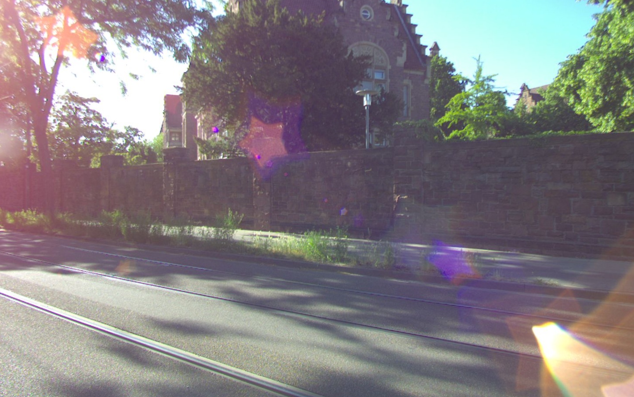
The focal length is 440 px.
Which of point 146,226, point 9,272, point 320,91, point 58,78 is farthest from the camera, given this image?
point 320,91

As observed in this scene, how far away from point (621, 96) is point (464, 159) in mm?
10352

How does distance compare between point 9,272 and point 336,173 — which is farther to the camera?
point 336,173

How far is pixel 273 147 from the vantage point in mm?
13273

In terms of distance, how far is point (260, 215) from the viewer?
43.9 ft

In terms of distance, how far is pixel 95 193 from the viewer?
19.6 metres

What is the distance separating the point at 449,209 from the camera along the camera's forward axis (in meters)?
10.1

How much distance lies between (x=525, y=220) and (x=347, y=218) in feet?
14.0

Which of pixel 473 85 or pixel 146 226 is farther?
pixel 473 85

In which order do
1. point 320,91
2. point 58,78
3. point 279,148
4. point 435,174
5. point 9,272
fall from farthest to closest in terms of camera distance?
1. point 320,91
2. point 58,78
3. point 279,148
4. point 435,174
5. point 9,272

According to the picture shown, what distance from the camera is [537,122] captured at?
232 ft

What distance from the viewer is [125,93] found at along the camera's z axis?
63.6 ft

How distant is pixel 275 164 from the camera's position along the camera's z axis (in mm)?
13115

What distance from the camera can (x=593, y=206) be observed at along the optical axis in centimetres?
842

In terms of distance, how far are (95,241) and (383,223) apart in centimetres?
810

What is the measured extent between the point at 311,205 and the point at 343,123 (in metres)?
7.78

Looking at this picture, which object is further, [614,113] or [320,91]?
[320,91]

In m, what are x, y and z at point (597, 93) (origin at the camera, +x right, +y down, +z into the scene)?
(9.35, -3.42, 14.85)

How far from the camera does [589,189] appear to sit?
8.43 m

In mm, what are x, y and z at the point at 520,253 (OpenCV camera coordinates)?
(4032, 1061, 8929)

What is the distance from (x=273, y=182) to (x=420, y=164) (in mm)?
4699

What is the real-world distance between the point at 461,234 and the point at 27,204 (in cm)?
2342

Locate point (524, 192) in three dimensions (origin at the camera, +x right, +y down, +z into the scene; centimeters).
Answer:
(423, -12, 912)
